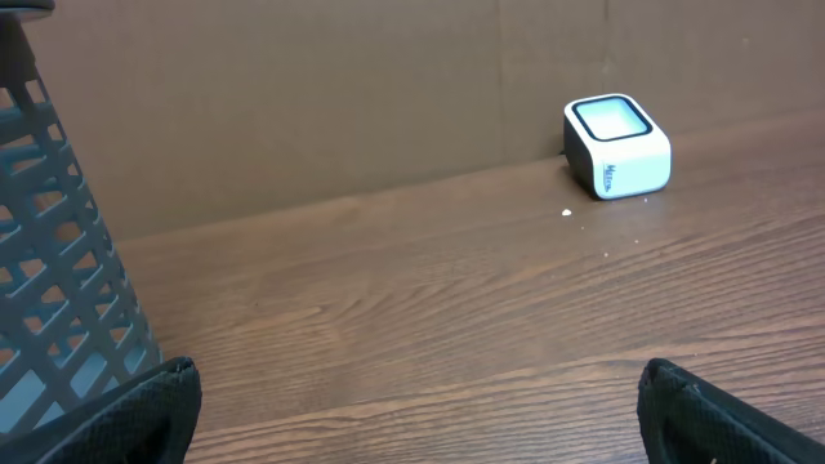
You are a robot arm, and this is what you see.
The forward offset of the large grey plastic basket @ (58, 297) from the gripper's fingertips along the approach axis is 4.7 in.
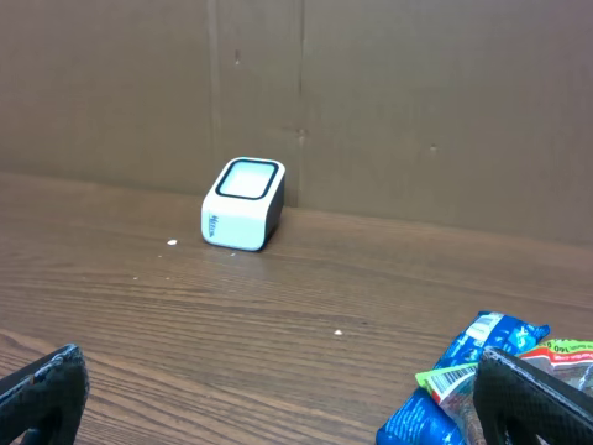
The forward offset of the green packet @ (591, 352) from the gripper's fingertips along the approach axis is 5.2 in.
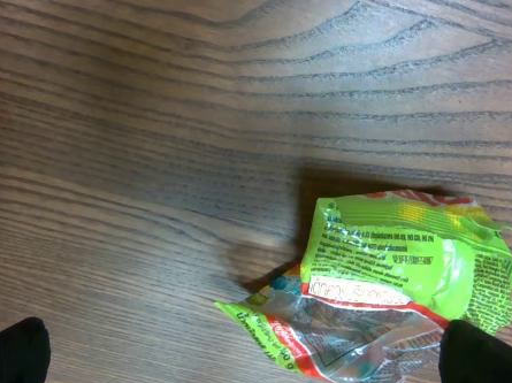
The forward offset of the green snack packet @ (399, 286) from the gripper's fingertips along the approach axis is 2.5 in.
